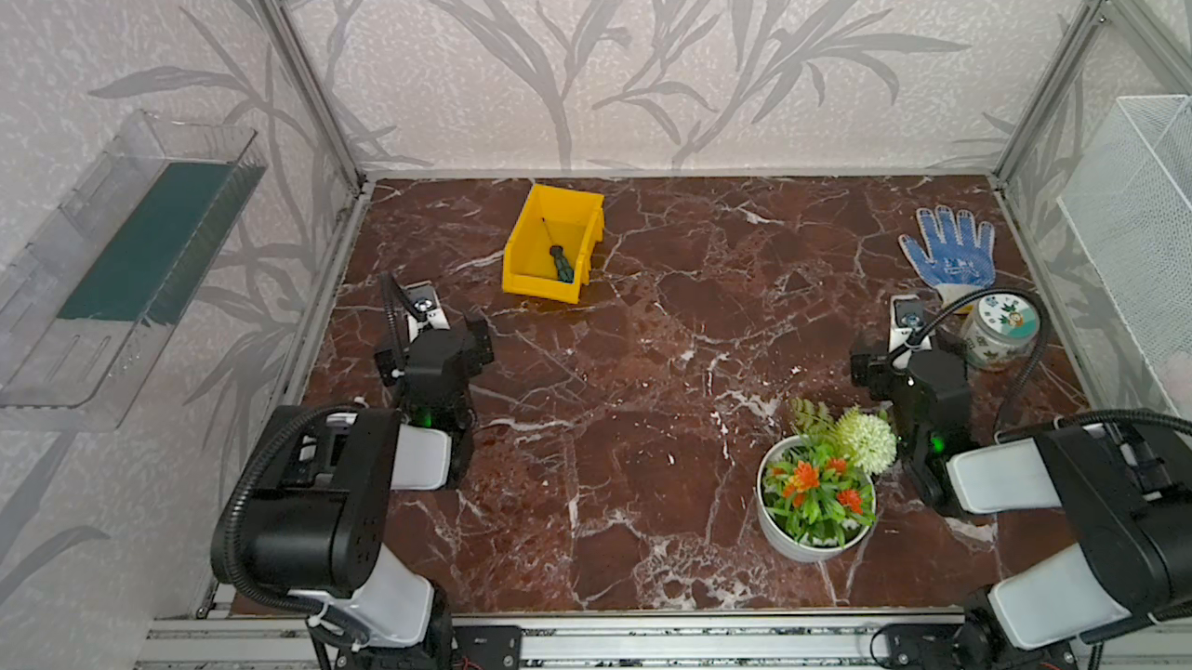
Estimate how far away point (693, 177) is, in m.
1.249
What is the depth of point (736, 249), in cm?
113.6
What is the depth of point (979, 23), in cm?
105.7
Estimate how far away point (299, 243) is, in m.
1.118
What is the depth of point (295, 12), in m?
1.014
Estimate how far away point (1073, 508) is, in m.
0.499
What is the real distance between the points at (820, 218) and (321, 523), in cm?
91.9
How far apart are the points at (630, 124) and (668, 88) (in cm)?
9.8
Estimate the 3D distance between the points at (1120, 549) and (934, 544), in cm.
41.7
